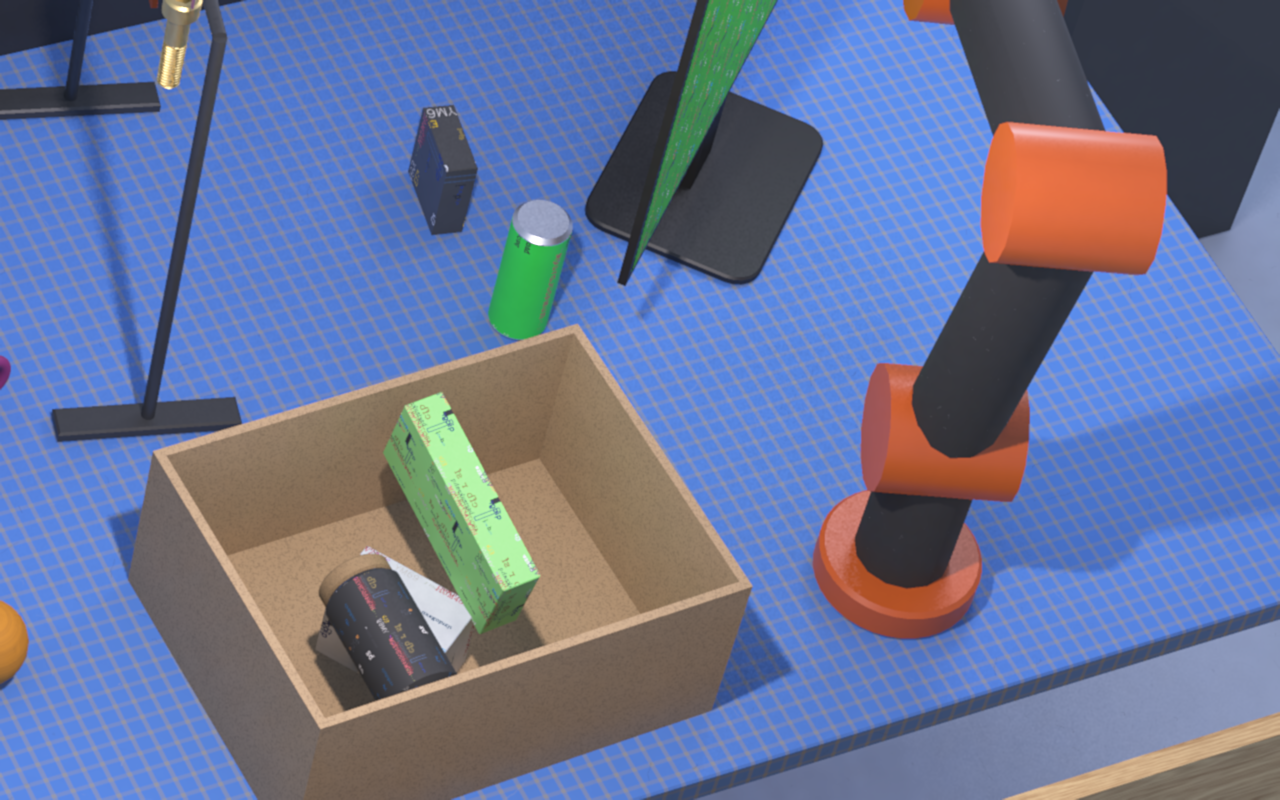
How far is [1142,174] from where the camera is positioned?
4175 mm

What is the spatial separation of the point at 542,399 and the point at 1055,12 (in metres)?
0.585

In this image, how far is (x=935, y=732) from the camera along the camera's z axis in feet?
18.951

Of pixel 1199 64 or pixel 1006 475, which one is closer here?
pixel 1006 475

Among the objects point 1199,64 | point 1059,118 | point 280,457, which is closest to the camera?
point 1059,118

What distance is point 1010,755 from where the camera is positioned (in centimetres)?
577.6

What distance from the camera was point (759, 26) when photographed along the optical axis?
4860 mm

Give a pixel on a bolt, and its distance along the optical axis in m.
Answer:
[175, 39], 4.422 m

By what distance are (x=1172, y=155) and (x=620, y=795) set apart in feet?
6.107

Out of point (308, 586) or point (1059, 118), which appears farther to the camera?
point (308, 586)

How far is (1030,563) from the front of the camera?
475.1 cm

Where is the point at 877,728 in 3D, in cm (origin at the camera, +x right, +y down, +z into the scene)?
(20.0, 27.7, 460.5)

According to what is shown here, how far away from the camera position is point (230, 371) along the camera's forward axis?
4.718 metres

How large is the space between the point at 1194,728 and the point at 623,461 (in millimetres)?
1441

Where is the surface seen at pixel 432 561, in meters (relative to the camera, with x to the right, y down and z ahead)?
(-0.176, 0.137, 4.621)

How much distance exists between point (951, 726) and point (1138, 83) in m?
0.760

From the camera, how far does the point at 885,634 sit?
4.660 meters

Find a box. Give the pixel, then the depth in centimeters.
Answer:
(461, 513), 443.6 centimeters

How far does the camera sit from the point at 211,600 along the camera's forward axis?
14.434 feet
